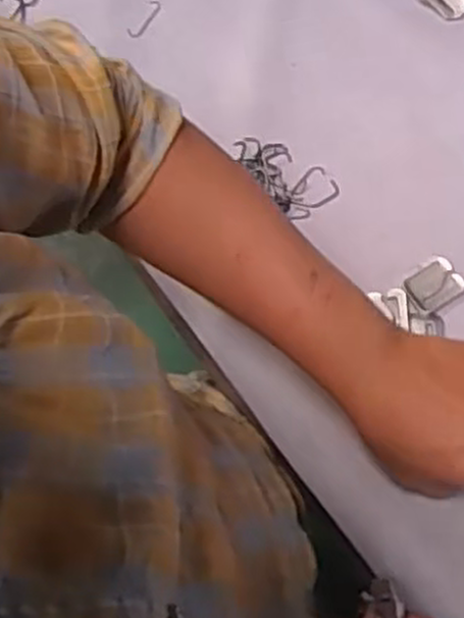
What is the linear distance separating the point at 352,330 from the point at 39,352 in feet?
0.595

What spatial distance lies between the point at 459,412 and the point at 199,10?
42.8cm

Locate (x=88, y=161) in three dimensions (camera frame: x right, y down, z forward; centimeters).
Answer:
(-6.6, -6.9, 37.9)

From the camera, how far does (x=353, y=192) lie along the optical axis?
0.582 metres

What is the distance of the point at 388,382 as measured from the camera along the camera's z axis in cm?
42.9

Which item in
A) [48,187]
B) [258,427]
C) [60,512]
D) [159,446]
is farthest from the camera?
[258,427]

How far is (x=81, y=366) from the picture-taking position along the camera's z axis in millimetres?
316

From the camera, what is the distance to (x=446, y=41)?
61.6 centimetres

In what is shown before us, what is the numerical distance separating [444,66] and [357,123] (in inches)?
3.52

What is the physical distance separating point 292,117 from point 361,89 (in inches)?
2.45

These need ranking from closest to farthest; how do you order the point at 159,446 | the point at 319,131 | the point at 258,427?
the point at 159,446 → the point at 258,427 → the point at 319,131

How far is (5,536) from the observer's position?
27.7cm

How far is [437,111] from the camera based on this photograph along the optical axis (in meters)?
0.593

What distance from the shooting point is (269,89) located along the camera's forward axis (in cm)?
62.8

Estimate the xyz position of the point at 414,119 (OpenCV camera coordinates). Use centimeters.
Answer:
(14.1, -14.5, 59.5)

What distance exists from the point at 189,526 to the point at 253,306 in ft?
0.407

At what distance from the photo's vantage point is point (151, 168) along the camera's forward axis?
412 mm

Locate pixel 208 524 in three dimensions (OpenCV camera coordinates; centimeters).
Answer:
(-0.8, 8.7, 36.1)

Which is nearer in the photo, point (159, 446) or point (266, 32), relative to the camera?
point (159, 446)

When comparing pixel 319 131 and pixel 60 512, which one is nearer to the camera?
pixel 60 512

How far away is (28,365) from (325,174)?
33.9 cm

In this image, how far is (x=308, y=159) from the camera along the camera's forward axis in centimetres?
59.6

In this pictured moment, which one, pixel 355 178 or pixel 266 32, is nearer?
pixel 355 178
